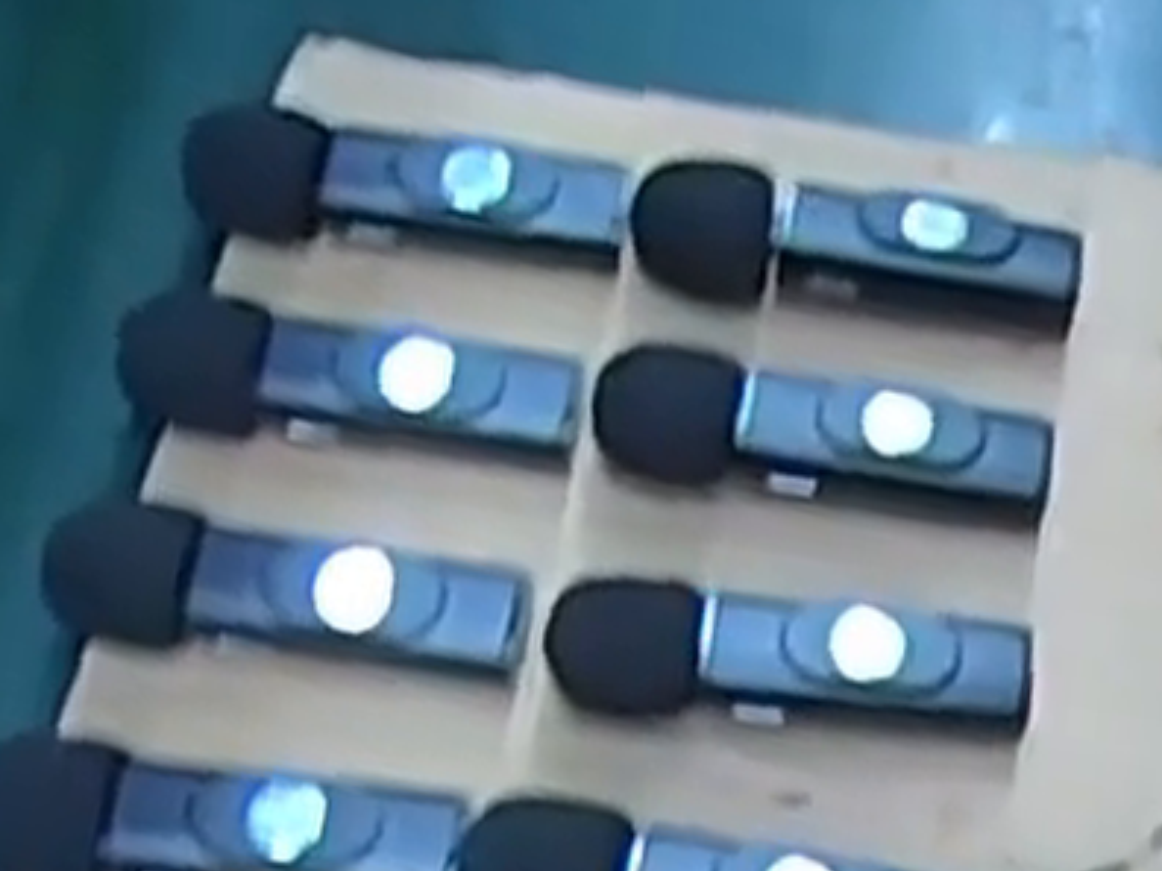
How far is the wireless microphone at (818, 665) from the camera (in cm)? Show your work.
Edges: (542, 644), (1032, 665)
Physical size parallel to the image plane ≈ 6.7 cm
Size in the image = √((1032 - 542)² + (665 - 644)²) = 490 px
Focal length ≈ 2240 px
Depth = focal length × physical size / size in the image = 2240 × 6.7 / 490 = 30.6 cm
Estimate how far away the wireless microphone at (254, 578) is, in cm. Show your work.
Edges: (41, 559), (525, 639)
Physical size parallel to the image plane ≈ 6.7 cm
Size in the image = √((525 - 41)² + (639 - 559)²) = 491 px
Depth = focal length × physical size / size in the image = 2240 × 6.7 / 491 = 30.6 cm
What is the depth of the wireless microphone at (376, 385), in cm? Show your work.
Edges: (119, 347), (576, 429)
Physical size parallel to the image plane ≈ 6.7 cm
Size in the image = √((576 - 119)² + (429 - 347)²) = 464 px
Depth = focal length × physical size / size in the image = 2240 × 6.7 / 464 = 32.3 cm
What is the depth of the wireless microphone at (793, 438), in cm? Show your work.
Edges: (590, 406), (1051, 463)
Physical size parallel to the image plane ≈ 6.7 cm
Size in the image = √((1051 - 590)² + (463 - 406)²) = 465 px
Depth = focal length × physical size / size in the image = 2240 × 6.7 / 465 = 32.3 cm
